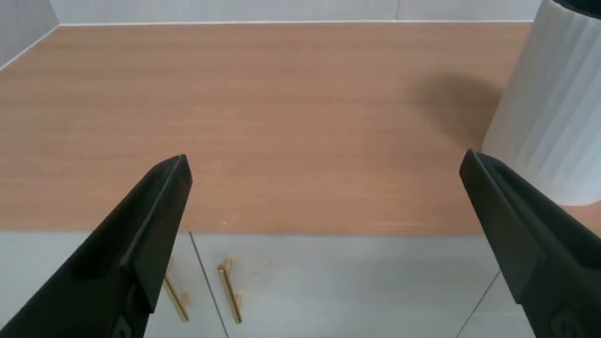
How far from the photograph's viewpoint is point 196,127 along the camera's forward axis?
0.531m

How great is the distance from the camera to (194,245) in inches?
16.10

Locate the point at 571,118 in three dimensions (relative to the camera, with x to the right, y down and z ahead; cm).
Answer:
(25.3, -4.7, 33.7)

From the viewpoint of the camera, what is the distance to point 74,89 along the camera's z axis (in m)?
0.621

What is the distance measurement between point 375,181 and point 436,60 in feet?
1.210

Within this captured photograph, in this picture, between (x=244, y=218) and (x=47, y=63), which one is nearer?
(x=244, y=218)

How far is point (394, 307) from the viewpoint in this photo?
531 mm

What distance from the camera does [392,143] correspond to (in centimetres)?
49.8

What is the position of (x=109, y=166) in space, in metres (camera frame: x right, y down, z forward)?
(-0.249, -0.004, 0.471)

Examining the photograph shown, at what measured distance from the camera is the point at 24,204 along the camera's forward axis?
0.424 m

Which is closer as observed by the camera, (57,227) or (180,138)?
(57,227)

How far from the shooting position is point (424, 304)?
524mm

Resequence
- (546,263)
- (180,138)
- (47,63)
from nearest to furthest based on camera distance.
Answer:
(546,263) < (180,138) < (47,63)

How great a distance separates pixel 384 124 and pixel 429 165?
10.0 centimetres

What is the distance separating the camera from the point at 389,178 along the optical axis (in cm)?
44.5

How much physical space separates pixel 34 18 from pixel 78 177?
1.759 feet

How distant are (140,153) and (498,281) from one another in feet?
1.671

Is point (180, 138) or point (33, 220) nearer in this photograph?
point (33, 220)

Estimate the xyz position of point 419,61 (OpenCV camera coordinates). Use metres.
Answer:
(0.222, -0.201, 0.685)

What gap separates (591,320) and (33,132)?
652mm

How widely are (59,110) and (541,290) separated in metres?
0.669

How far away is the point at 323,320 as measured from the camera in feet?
1.876

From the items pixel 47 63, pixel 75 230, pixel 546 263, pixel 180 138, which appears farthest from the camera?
pixel 47 63
